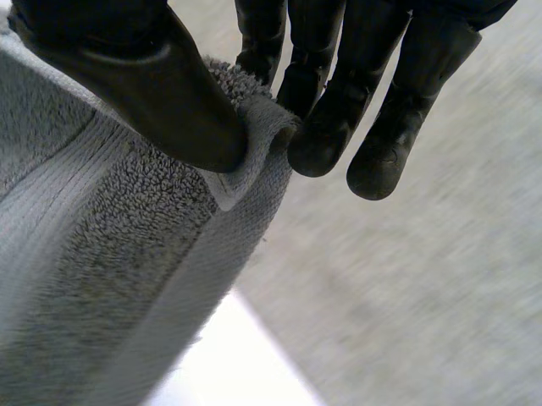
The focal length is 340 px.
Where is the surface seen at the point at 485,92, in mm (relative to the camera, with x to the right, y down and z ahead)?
(317, -157, 481)

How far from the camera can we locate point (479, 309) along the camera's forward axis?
1.569ft

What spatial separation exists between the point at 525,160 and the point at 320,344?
41.4 cm

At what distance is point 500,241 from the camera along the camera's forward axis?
47.2 cm

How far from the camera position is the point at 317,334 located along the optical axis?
1.825 ft

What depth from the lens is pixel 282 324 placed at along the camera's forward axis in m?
0.576

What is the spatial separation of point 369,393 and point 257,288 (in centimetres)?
24.5

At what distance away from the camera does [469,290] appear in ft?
1.585

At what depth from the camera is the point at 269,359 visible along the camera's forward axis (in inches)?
22.17

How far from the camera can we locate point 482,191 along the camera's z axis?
48.1 cm

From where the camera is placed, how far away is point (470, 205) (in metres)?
0.485

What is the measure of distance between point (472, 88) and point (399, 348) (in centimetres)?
40.7

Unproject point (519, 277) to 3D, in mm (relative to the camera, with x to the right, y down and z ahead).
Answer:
(353, 109, 463)

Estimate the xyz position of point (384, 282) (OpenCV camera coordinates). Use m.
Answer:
(0.184, 0.130, 0.523)

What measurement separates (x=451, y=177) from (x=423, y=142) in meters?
0.066

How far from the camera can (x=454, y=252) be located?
1.610 feet

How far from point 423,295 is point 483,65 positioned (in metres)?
0.351

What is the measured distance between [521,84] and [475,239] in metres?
0.229
